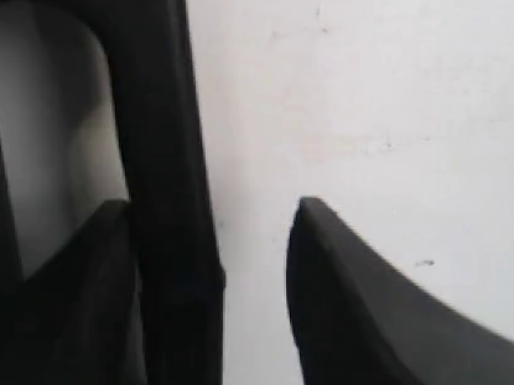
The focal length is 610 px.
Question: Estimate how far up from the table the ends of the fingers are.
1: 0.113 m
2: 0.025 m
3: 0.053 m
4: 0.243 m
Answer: 2

